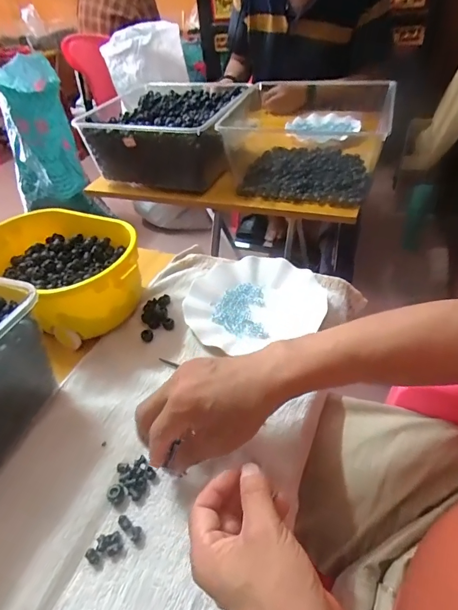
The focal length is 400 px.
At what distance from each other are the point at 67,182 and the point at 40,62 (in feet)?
1.489

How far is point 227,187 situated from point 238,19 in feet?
2.381

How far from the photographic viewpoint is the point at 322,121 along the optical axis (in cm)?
100.6

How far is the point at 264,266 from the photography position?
0.587 metres

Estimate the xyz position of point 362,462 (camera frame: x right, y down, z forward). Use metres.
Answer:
(0.145, 0.171, 0.430)

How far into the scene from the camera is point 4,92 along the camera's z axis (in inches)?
50.13

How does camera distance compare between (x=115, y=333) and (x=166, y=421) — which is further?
(x=115, y=333)

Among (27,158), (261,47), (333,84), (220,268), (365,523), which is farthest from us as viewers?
(27,158)

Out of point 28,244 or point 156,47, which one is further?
point 156,47

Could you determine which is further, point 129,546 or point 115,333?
point 115,333

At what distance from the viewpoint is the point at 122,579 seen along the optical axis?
0.322 meters

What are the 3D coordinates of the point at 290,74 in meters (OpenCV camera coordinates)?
(0.209, -0.783, 1.346)

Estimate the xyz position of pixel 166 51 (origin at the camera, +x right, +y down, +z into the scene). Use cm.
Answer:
(-20.9, -85.5, 134.0)

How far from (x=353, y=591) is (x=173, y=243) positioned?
1.422 m

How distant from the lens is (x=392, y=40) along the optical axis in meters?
1.389

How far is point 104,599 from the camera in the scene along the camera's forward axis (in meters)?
0.314

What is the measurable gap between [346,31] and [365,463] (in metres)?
1.355

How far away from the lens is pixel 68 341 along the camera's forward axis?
0.516 m

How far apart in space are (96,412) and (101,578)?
16.1cm

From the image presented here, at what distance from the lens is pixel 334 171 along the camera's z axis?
3.135 feet

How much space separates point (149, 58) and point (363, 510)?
4.695ft

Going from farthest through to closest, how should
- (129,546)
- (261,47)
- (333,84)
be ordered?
1. (261,47)
2. (333,84)
3. (129,546)

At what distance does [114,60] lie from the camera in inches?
52.31
